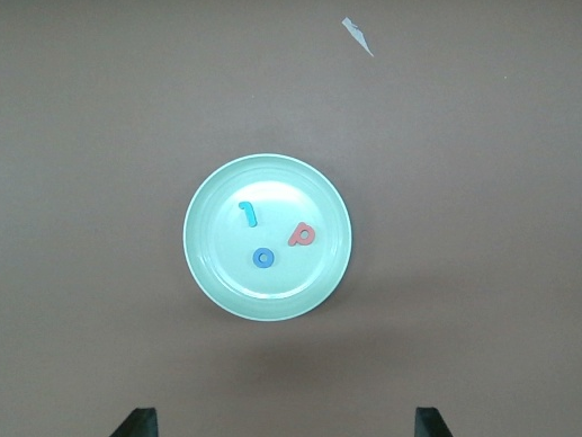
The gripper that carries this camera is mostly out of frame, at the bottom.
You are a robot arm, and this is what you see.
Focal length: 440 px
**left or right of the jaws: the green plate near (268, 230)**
Should be left.

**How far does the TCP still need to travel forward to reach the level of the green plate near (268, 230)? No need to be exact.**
About 15 in, forward only.

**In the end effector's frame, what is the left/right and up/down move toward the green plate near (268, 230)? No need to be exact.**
Move the gripper 2 in left and 2 in up.

